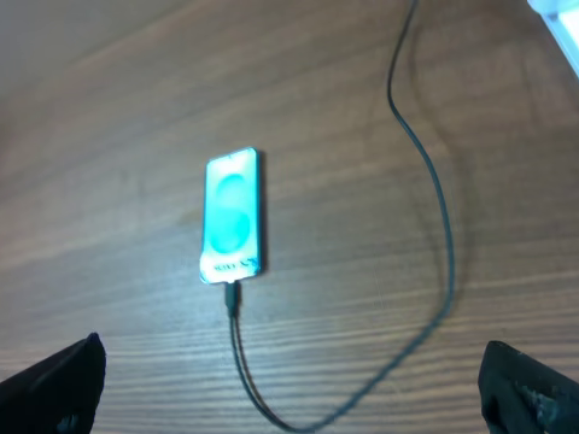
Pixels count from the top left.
Checking the spot at pixel (538, 379) against the spot at pixel (224, 224), the farther from the camera turns out to be the spot at pixel (224, 224).
The straight-line distance between the spot at pixel (48, 396) and the spot at pixel (566, 139) is 37.3 cm.
From the viewpoint of this photo, the spot at pixel (263, 142) is 44.8 cm away.
The distance from the camera to the spot at pixel (208, 320) is 39.2 cm.
Measured from the camera, the spot at pixel (48, 396) is 7.4 cm away.
The distance from the camera to the spot at pixel (389, 264) comes out to 33.7 cm.
The spot at pixel (566, 139) has a depth from the camera of 31.2 cm.
Measured in 3D, the distance from the spot at pixel (224, 224) to the spot at pixel (208, 320) is 9.9 cm.
